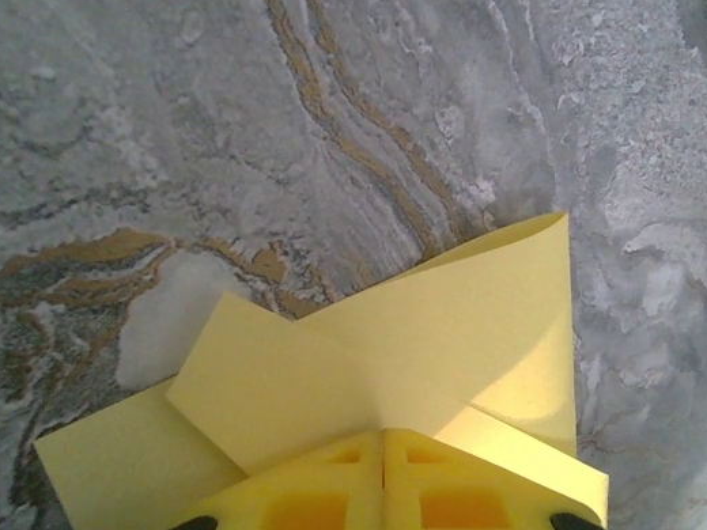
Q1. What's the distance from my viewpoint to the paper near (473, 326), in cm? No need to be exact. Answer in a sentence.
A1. The distance from the camera to the paper near (473, 326) is 10 centimetres.

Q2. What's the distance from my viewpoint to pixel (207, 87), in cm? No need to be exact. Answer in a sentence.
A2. The distance from the camera to pixel (207, 87) is 7 centimetres.

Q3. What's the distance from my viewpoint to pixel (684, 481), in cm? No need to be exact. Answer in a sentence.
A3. The distance from the camera to pixel (684, 481) is 18 centimetres.

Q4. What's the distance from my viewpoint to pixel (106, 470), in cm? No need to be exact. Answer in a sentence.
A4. The distance from the camera to pixel (106, 470) is 7 centimetres.

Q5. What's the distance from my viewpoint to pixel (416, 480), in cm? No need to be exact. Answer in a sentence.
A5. The distance from the camera to pixel (416, 480) is 7 centimetres.

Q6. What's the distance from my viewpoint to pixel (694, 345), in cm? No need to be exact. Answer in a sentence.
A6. The distance from the camera to pixel (694, 345) is 17 centimetres.

